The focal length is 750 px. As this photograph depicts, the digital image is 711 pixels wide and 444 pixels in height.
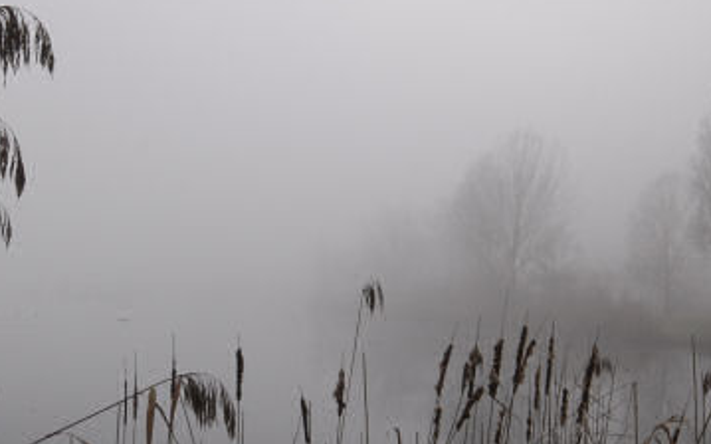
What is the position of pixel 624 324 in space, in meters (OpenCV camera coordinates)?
(7.49, 2.89, 21.17)

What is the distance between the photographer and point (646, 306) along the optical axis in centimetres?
2413

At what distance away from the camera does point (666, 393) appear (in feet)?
38.3

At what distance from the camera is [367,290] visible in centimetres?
217

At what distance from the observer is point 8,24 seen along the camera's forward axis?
4.15ft

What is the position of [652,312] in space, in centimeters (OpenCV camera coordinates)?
(896, 277, 2297)

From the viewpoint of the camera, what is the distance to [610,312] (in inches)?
899

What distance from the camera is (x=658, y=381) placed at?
1302 centimetres

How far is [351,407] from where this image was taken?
969 cm

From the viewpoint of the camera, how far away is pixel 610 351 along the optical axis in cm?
1757

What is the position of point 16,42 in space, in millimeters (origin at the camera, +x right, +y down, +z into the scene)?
(-576, -302, 1253)

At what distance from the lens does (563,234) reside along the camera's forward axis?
105 feet
